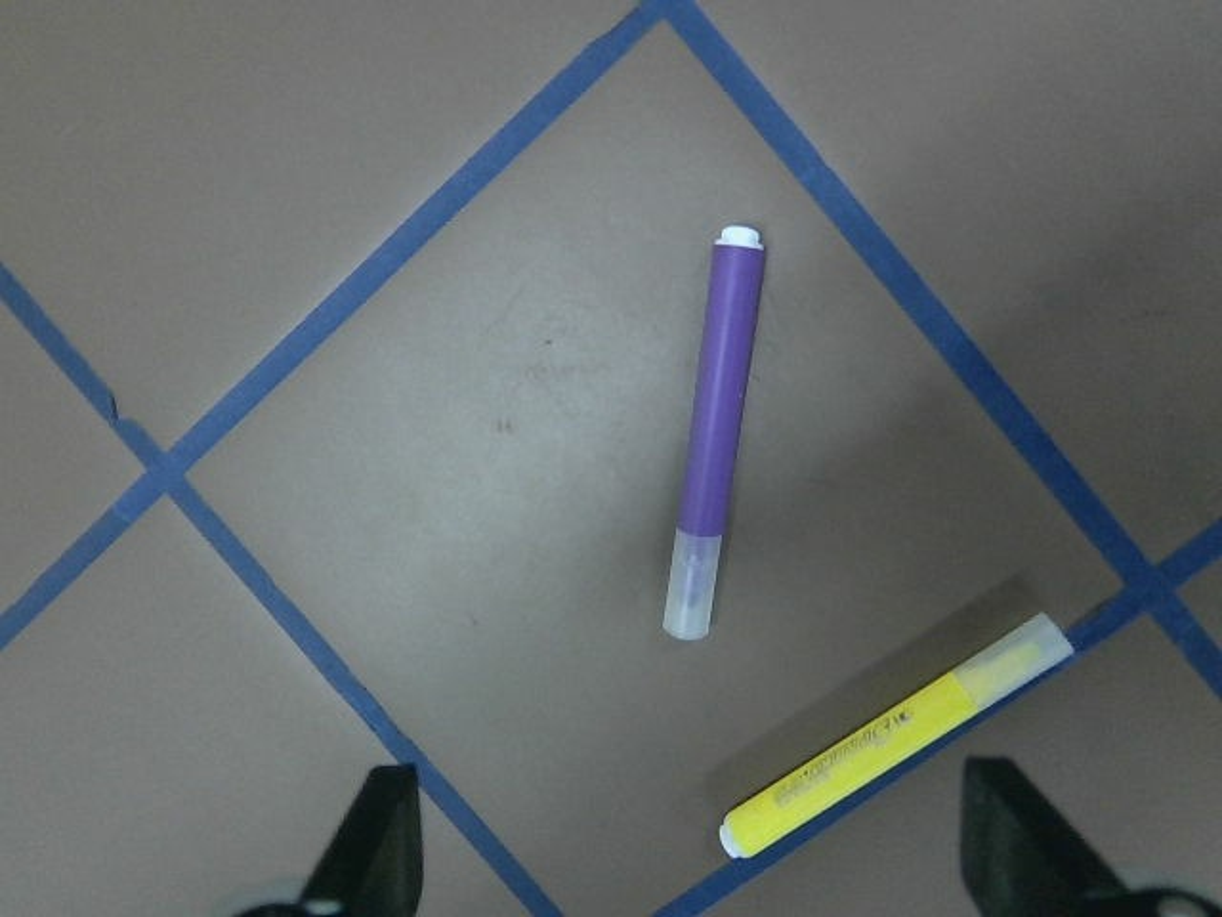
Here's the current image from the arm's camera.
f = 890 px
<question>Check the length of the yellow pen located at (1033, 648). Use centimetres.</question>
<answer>Maybe 13.3 cm.</answer>
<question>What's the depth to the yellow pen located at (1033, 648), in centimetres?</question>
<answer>Roughly 28.2 cm from the viewpoint.</answer>
